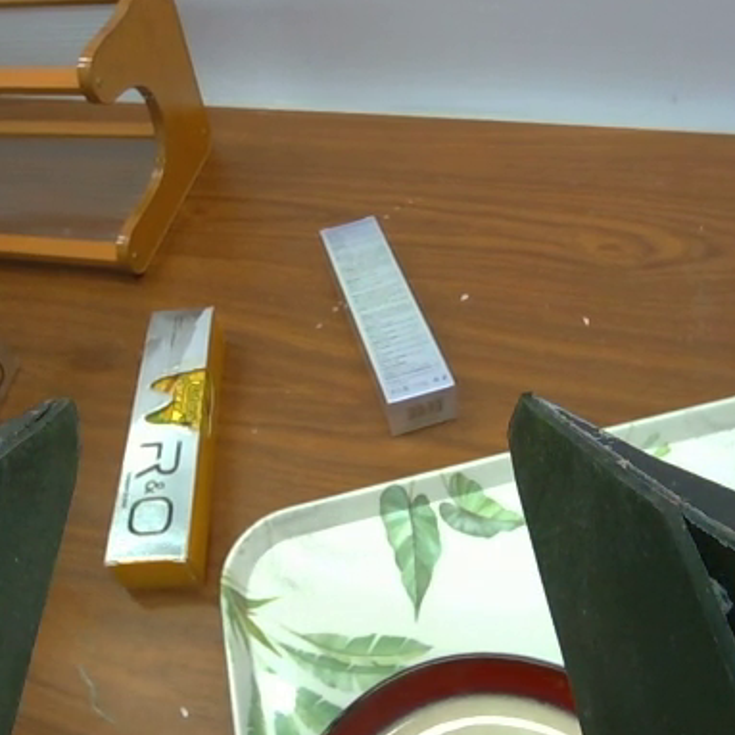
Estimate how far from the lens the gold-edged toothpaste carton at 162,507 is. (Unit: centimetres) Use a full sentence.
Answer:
The depth of the gold-edged toothpaste carton at 162,507 is 43.1 centimeters.
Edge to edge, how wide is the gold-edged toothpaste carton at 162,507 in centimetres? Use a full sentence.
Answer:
To fit around the gold-edged toothpaste carton at 162,507, the fingers should spread 5.1 centimeters.
